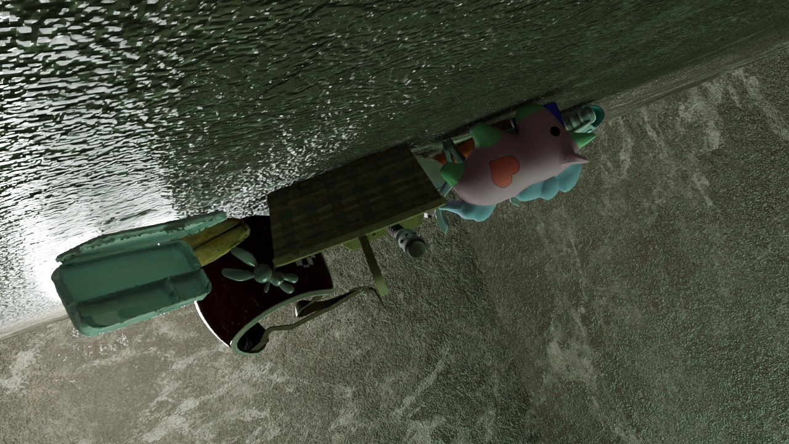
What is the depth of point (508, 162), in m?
0.78
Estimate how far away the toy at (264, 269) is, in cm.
82.8
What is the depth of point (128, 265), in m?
0.64
